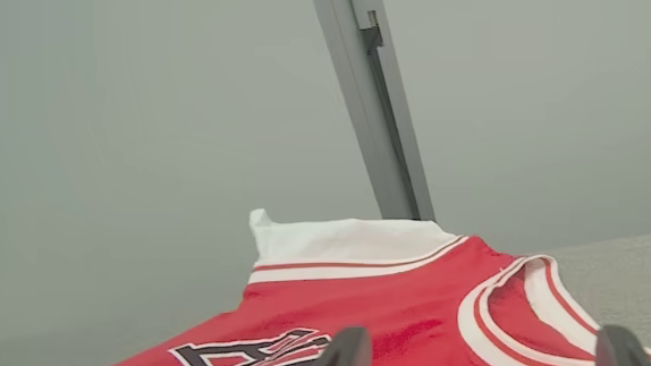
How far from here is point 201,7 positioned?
0.661 metres

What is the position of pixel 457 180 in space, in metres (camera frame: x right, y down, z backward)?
(0.150, -0.005, -0.647)

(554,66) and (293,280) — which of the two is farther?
(554,66)

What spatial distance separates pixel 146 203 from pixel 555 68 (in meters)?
0.508

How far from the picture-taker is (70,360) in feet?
1.308

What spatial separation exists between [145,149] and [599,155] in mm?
520

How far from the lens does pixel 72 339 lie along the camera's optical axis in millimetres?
441

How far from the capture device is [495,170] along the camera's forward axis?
629mm

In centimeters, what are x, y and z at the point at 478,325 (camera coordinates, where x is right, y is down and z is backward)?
(7.2, 6.9, -26.2)

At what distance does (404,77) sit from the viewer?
0.624 meters

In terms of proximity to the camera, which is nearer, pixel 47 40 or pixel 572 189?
pixel 572 189

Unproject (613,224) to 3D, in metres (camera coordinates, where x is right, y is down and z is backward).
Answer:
(0.331, 0.042, -0.605)

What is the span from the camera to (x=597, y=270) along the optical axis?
30.3cm

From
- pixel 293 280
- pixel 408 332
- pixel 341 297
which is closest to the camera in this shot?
pixel 408 332

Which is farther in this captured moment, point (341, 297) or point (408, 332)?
point (341, 297)

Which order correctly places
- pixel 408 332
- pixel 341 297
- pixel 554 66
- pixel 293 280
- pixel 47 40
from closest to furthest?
1. pixel 408 332
2. pixel 341 297
3. pixel 293 280
4. pixel 554 66
5. pixel 47 40

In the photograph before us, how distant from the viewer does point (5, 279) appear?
0.864 metres

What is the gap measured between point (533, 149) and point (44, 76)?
0.544 m

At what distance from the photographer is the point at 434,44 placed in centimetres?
60.2

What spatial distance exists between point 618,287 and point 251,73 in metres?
0.486

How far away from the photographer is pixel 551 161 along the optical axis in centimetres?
60.4

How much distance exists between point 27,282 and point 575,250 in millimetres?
764

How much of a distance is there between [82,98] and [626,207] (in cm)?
62.8
